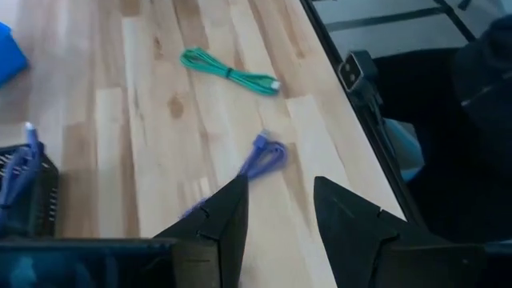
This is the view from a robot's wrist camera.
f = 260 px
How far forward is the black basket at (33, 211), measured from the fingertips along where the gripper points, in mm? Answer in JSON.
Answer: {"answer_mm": 120}
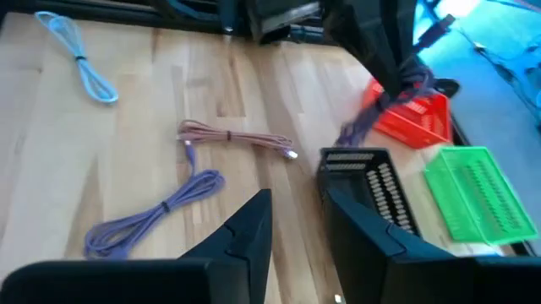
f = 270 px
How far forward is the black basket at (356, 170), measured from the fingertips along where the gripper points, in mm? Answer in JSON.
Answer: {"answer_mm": 294}
